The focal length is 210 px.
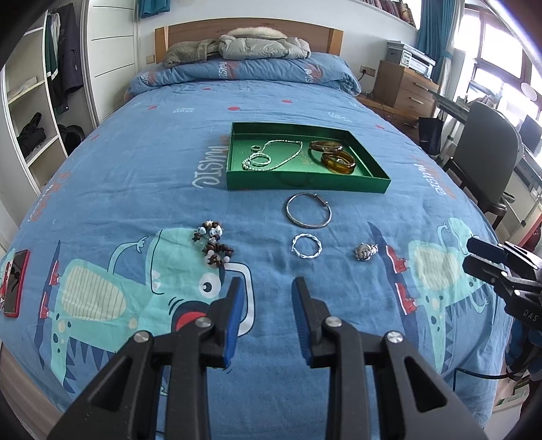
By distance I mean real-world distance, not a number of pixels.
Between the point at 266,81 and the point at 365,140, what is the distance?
2.860 ft

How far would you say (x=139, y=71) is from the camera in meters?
1.206

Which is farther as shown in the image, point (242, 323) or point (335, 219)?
point (335, 219)

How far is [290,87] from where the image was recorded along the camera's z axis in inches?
38.05

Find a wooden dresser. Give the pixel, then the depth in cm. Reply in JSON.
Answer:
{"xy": [407, 88], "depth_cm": 117.6}

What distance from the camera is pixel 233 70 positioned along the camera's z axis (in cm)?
99.3

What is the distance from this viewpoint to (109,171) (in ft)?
1.188

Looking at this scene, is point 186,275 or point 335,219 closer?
point 186,275

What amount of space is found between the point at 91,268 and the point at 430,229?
585 mm

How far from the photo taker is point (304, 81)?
3.593 feet

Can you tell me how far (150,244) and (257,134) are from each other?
355 mm

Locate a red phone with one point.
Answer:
(15, 283)

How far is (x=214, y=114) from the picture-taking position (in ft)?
1.853

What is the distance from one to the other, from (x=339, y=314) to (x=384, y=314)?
2.48 inches

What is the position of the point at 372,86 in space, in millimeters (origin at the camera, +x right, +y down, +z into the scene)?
(1041, -1417, 1534)

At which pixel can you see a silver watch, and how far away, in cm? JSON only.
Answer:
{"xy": [366, 251], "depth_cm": 26.1}

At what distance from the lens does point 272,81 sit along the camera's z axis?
1.046m

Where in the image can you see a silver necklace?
[271, 157]

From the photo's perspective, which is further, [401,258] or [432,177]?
[432,177]

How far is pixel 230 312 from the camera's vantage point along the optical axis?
0.087 m

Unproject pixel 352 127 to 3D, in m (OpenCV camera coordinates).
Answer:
(0.290, -0.344, 0.612)

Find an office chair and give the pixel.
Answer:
(488, 159)

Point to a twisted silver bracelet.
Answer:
[307, 247]
